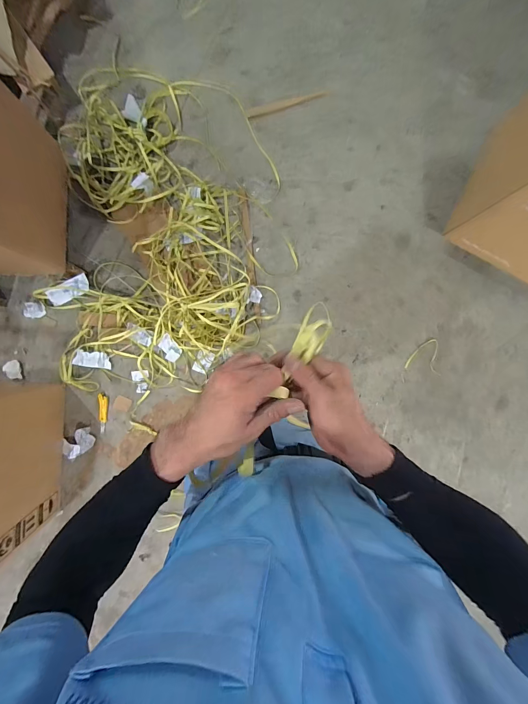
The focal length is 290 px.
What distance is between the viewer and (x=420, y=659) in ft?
0.568

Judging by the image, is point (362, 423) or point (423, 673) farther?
point (362, 423)

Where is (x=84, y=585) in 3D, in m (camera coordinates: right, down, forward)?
(-0.191, 0.248, 0.313)

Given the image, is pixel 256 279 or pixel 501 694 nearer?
pixel 501 694

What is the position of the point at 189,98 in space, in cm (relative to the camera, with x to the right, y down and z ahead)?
(-34.3, -117.1, 135.9)

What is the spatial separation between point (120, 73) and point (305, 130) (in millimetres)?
864

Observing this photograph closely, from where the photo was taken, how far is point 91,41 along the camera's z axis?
1.304 metres

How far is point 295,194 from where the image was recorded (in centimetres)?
140.9

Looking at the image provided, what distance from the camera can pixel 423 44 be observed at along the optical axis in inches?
56.18

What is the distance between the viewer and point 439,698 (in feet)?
0.513

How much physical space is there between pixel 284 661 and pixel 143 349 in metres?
1.288

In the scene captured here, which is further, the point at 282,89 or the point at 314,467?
the point at 282,89

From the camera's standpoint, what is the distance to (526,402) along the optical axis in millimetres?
1554

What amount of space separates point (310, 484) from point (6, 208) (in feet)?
4.721

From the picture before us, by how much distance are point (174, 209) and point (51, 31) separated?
84.1 cm

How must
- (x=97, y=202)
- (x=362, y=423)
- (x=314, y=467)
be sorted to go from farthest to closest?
1. (x=97, y=202)
2. (x=314, y=467)
3. (x=362, y=423)

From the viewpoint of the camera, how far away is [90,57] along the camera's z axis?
1.313m

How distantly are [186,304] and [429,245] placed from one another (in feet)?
4.065

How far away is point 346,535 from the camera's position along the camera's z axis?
27.9 cm

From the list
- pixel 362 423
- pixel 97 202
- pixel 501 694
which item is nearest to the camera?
pixel 501 694

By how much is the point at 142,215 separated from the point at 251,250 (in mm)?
513

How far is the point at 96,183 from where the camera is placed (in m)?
1.276

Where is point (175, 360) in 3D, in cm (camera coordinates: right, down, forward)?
(-41.6, 4.1, 138.6)
